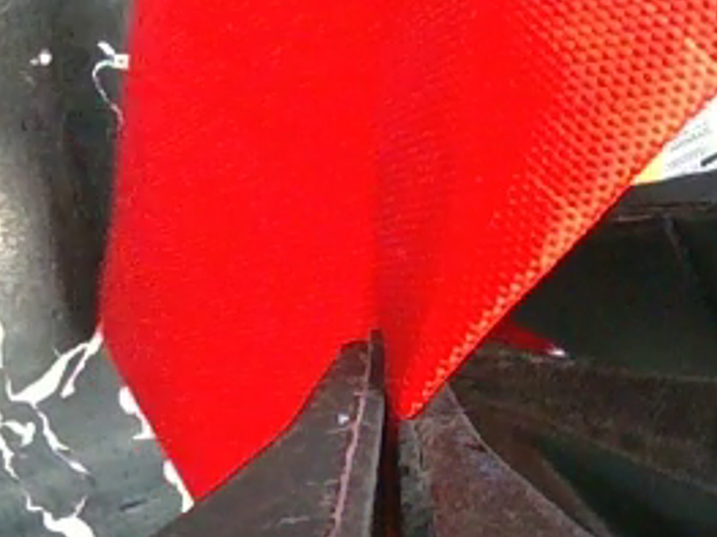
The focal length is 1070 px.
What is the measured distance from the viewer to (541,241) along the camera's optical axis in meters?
0.105

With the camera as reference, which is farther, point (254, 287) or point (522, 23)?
point (254, 287)

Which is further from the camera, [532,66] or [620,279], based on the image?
[620,279]

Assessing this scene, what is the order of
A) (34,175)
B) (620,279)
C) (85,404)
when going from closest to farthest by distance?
(620,279)
(34,175)
(85,404)

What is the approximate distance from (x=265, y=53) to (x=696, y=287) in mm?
74

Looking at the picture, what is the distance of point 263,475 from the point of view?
9.8cm

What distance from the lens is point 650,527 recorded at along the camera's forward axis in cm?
13.2

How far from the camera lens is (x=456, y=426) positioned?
0.112 meters

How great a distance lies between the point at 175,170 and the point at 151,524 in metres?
0.159

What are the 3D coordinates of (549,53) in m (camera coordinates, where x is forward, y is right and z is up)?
(0.100, 0.018, 0.020)

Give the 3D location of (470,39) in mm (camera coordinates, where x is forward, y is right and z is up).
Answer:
(107, 11, 23)

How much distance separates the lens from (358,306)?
137 mm

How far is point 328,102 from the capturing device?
5.36 inches

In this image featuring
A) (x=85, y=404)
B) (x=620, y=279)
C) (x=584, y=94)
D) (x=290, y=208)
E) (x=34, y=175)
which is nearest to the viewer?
(x=584, y=94)

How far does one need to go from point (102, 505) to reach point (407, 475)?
8.41 inches

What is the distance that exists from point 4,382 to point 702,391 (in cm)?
19.6

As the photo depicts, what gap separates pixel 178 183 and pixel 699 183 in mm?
82

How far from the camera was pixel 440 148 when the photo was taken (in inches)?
4.46

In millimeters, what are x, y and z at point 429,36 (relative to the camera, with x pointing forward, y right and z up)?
(114, 8, 25)

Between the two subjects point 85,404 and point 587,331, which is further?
point 85,404

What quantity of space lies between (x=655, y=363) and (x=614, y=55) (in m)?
0.091

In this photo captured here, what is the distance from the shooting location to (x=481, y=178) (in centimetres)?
10.7

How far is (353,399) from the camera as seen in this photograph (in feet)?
0.395
